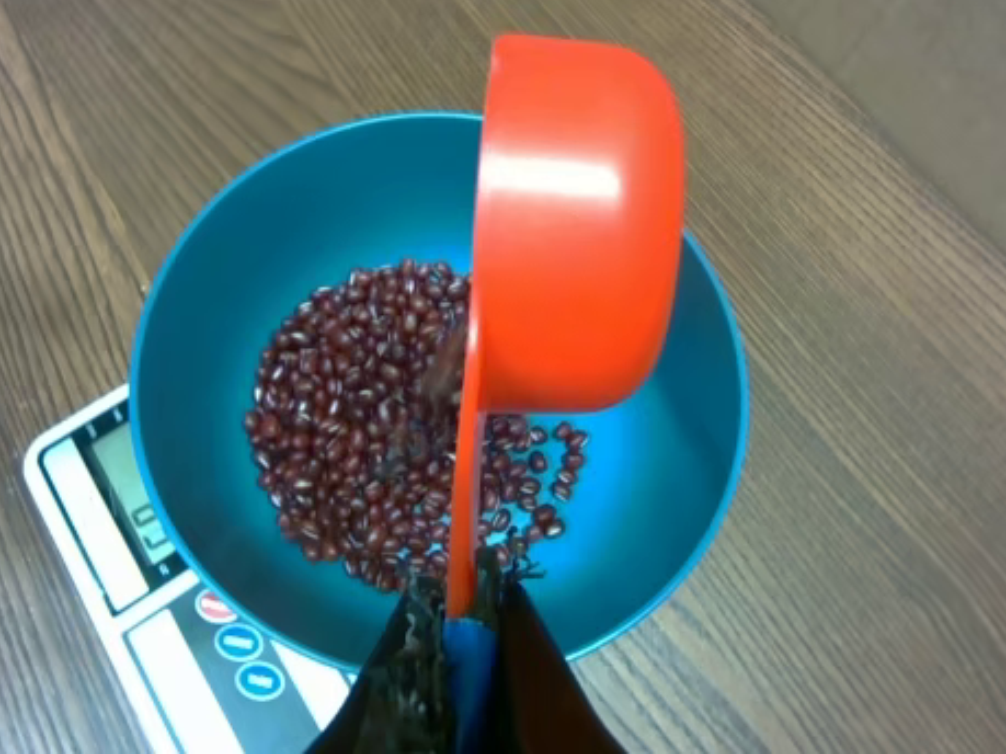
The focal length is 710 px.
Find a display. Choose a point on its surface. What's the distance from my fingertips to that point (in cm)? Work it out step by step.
Where the fingertips would meet: pixel (484, 618), depth ≈ 9.5 cm
Display: pixel (112, 454), depth ≈ 25.9 cm
Ahead = object depth − fingertip depth = 25.9 − 9.5 = 16.4 cm
Right of the fingertips ≈ -13.6 cm
Down from the fingertips ≈ 0.1 cm
Straight-line distance = √(ahead² + right² + down²) = √(16.4² + (-13.6)² + 0.1²) = 21.3 cm
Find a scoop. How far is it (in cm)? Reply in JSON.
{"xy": [581, 174], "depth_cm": 9.4}
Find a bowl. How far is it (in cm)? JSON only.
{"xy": [356, 198], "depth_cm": 24.5}
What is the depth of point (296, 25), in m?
0.37
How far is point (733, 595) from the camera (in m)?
0.28
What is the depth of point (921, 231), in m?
0.36
